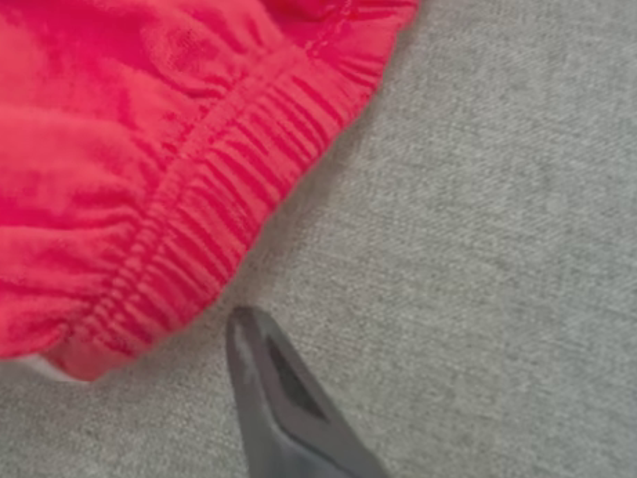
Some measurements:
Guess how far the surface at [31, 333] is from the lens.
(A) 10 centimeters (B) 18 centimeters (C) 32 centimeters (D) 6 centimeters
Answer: A
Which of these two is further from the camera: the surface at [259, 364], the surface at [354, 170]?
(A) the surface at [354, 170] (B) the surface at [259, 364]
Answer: A
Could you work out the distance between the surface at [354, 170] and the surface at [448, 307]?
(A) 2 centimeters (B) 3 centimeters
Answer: B
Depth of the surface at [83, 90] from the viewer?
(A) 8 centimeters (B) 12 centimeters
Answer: B
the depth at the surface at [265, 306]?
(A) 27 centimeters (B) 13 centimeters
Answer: B
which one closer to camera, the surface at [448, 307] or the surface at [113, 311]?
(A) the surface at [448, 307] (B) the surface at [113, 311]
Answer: B
